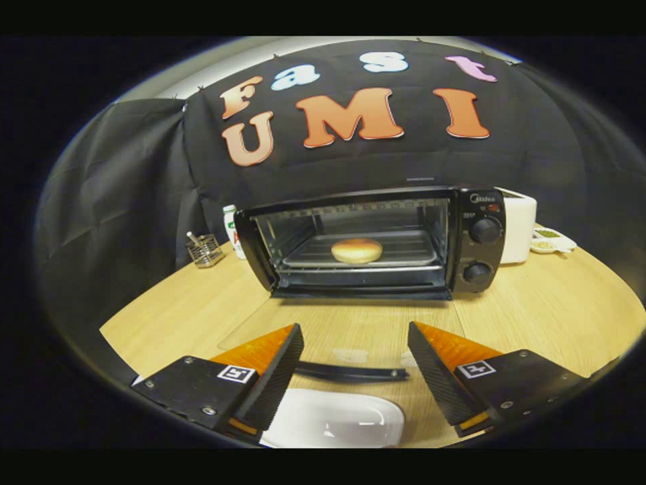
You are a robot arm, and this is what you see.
1. How much more distant from the viewpoint is pixel (405, 178) than pixel (253, 356), in cm? Use a full sentence.
Taking pixel (253, 356) as the reference, pixel (405, 178) is farther away by 61.2cm.
2. How much more distant from the viewpoint is pixel (202, 193) than pixel (317, 301), in cm? Use a full sentence.
Taking pixel (317, 301) as the reference, pixel (202, 193) is farther away by 68.8cm.
3. How much more distant from the viewpoint is pixel (245, 302) than pixel (311, 376), in cm? Use a full sentence.
Taking pixel (311, 376) as the reference, pixel (245, 302) is farther away by 18.9cm.
4. Any idea how far pixel (405, 178) is from pixel (311, 376), in cm? Use a full sentence.
The distance from pixel (405, 178) to pixel (311, 376) is 73.3cm.
5. Please report the distance between the lens and pixel (441, 244). Measure in cm. Use a full sentence.
The distance between the lens and pixel (441, 244) is 26.0cm.
6. what is distance between pixel (317, 301) and pixel (245, 302)
Measure in cm. Use a full sentence.
The vector from pixel (317, 301) to pixel (245, 302) has a length of 14.8cm.
